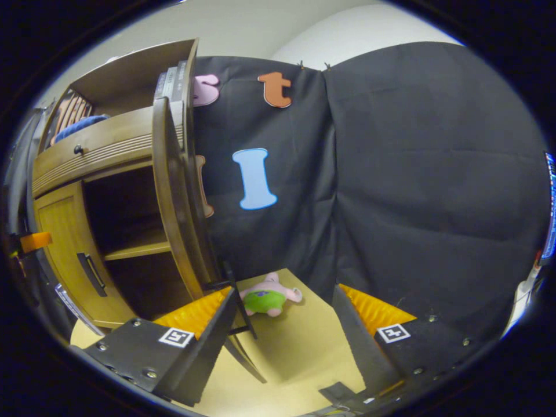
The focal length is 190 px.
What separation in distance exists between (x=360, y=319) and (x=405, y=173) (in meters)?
0.743

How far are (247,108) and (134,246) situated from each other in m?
0.857

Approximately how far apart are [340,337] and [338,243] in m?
0.709

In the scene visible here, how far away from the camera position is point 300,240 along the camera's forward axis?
3.273ft

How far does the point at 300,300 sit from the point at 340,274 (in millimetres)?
608

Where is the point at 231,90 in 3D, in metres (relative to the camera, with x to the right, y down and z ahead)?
(-0.251, -0.720, 0.790)

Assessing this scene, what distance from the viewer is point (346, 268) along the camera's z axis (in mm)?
1082

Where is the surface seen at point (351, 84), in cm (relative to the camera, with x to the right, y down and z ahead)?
(38.3, -74.7, 72.6)

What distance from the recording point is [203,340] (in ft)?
0.220

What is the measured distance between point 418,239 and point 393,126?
1.781 ft

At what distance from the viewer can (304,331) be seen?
1.584 ft

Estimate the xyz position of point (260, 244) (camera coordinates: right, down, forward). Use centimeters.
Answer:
(-8.8, 20.5, 91.8)

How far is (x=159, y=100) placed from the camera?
104 millimetres

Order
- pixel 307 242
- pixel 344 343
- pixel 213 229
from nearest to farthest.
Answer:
pixel 344 343
pixel 213 229
pixel 307 242

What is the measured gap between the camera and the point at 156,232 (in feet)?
1.622

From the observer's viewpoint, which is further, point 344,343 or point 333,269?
point 333,269

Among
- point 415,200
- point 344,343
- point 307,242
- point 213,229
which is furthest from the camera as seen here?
point 307,242

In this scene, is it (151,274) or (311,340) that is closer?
(311,340)

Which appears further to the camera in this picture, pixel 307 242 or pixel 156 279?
pixel 307 242

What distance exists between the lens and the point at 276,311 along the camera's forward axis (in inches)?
21.05

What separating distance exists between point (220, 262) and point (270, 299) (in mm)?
391

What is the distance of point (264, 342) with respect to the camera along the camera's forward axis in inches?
17.64

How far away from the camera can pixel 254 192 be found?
869 millimetres
